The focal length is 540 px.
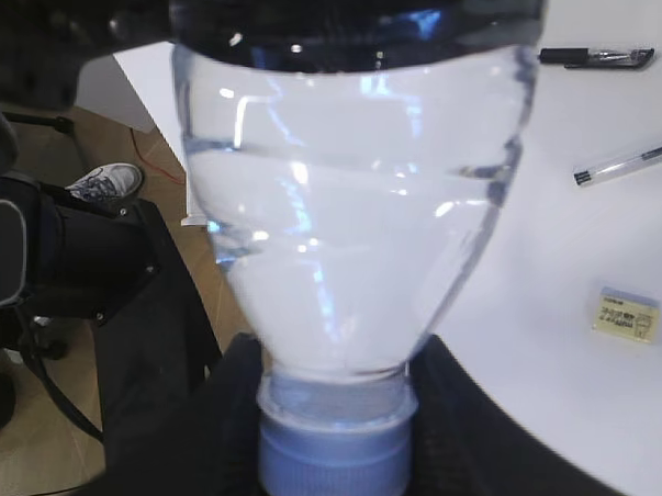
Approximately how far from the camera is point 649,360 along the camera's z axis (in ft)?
1.053

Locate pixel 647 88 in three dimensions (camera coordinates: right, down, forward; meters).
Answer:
(0.202, -0.102, 0.342)

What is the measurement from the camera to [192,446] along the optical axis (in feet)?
0.248

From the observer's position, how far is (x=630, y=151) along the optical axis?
0.342 meters

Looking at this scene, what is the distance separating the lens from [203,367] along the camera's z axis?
509 mm

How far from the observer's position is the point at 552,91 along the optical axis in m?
0.373

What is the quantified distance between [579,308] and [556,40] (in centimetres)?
18.8

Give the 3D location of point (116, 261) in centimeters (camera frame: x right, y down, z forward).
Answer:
(-19.1, 1.2, 48.7)

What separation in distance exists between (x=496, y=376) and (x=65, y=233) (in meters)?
0.350

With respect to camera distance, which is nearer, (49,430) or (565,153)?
(565,153)

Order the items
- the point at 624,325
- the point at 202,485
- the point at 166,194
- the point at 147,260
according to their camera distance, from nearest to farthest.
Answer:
the point at 202,485 → the point at 624,325 → the point at 147,260 → the point at 166,194

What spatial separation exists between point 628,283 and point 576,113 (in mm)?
118

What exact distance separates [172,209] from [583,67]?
4.712ft

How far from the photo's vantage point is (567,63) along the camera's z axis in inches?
14.36

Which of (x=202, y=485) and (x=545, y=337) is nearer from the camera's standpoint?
(x=202, y=485)

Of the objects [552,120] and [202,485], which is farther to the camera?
[552,120]

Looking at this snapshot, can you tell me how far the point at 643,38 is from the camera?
0.347 meters

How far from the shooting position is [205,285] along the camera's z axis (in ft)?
5.049

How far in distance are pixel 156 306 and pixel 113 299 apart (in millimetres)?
45

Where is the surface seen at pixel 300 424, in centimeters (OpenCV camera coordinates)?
(-0.5, 2.8, 8.5)

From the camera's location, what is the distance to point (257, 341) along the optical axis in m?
0.110

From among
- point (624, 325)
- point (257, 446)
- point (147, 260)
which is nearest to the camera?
point (257, 446)

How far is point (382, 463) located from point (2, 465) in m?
2.346
